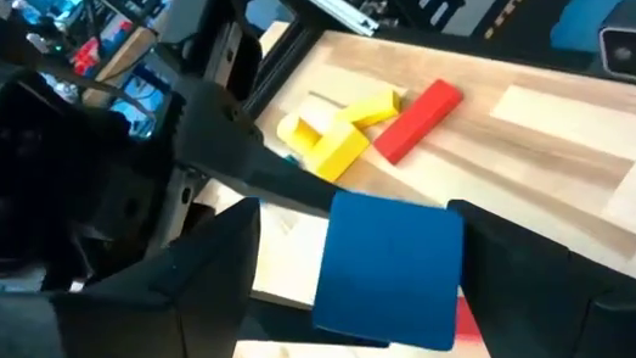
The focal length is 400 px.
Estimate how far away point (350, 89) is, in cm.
47.8
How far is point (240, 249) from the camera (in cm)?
8.4
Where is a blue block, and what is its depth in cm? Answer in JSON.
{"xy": [390, 272], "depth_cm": 8.7}
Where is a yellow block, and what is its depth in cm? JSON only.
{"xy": [371, 111], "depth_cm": 40.7}
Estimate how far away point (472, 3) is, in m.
1.664
